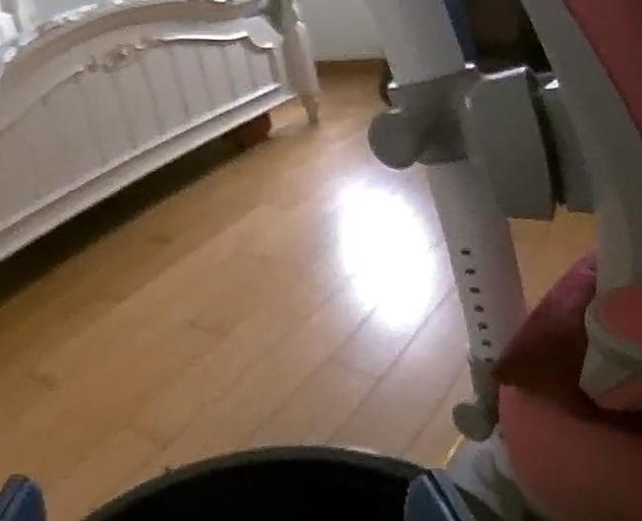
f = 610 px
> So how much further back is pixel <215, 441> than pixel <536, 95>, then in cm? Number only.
65.7
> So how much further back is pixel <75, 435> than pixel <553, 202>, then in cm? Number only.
69.2
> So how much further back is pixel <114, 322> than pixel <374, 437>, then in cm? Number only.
45.3
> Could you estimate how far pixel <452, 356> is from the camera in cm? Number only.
111.9
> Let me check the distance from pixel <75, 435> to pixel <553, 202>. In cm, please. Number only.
99.2
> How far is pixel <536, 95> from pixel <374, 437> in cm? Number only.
72.5
